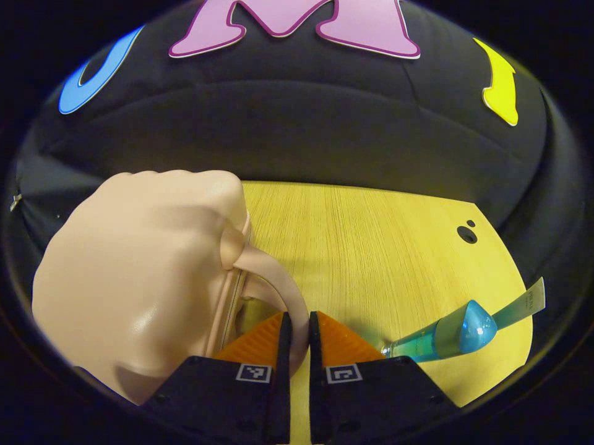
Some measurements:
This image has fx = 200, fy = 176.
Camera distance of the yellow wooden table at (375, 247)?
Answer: 30.6 cm.
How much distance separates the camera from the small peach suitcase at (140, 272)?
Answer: 9.2 cm.
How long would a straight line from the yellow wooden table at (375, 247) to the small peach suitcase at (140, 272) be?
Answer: 31.0 cm.
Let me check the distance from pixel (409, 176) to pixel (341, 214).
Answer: 17.9 cm.
